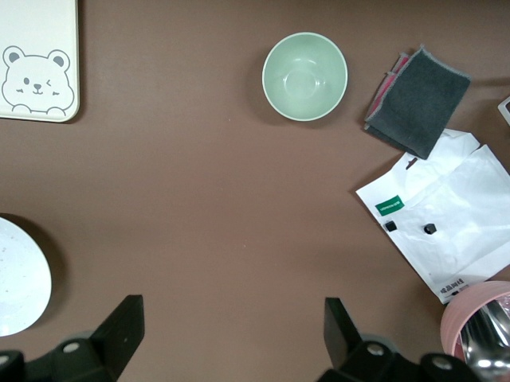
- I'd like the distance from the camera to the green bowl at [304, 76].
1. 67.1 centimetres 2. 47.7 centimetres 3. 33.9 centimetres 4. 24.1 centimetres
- 2
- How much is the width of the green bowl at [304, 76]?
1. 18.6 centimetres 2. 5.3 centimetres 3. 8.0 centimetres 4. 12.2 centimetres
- 4
